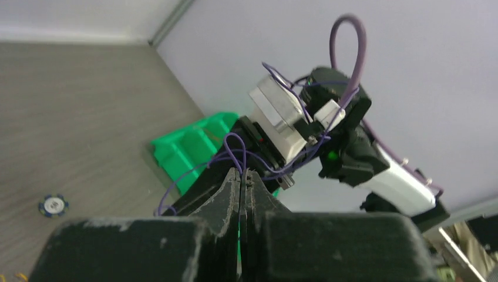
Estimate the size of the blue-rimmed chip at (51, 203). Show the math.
Actual size: about 4.0 cm
Edges: (44, 197), (62, 214)
Size in pixels = sqrt((62 - 44)^2 + (214 - 197)^2) = 25 px
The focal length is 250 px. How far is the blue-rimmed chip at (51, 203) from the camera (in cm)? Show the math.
Depth = focal length * actual size / size in pixels = 250 * 4.0 / 25 = 40.0 cm
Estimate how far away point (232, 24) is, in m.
0.817
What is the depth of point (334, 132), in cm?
29.9
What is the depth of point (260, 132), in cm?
24.0
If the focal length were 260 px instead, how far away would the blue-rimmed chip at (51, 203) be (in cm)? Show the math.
Depth = focal length * actual size / size in pixels = 260 * 4.0 / 25 = 41.6 cm
